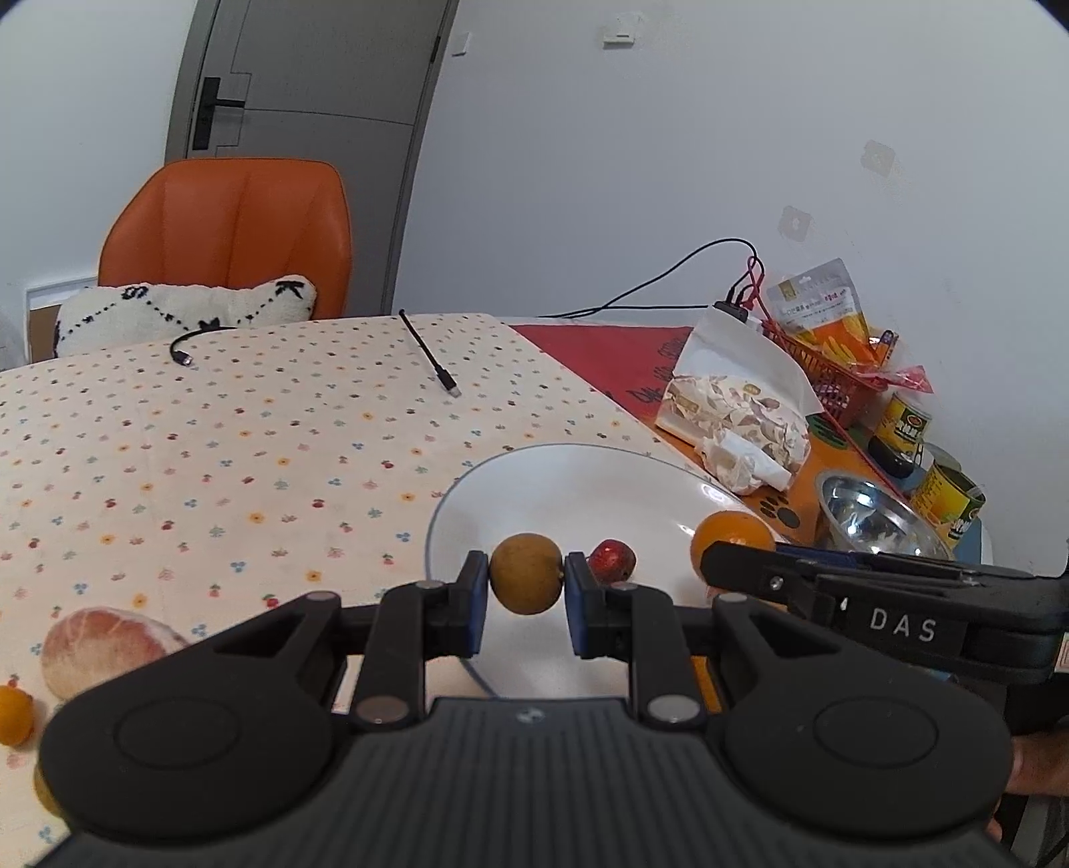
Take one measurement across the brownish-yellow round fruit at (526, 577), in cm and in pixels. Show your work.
Real size ≈ 2.5 cm
Opposite edges: (526, 533), (526, 614)
Apparent size = 614 − 533 = 81 px
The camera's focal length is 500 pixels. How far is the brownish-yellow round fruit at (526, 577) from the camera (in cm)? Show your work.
Depth = focal length × real size ÷ apparent size = 500 × 2.5 ÷ 81 = 15.4 cm
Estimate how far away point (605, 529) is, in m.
0.278
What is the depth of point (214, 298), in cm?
63.7
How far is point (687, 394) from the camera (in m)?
0.413
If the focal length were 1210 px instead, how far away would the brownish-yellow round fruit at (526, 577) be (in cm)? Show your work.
Depth = focal length × real size ÷ apparent size = 1210 × 2.5 ÷ 81 = 37.3 cm
